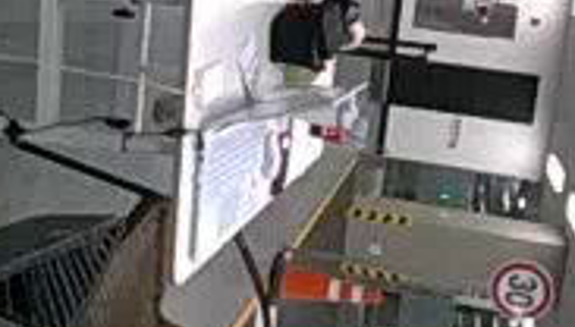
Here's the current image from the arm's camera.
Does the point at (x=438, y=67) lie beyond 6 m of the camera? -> Yes.
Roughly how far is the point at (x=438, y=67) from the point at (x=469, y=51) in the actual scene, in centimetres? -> 49 cm.
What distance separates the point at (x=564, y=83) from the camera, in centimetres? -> 867 cm.
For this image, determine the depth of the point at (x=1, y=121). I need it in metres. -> 1.26 m.
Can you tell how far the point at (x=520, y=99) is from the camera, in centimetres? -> 918 cm.
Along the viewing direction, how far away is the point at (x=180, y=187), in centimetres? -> 114 cm.
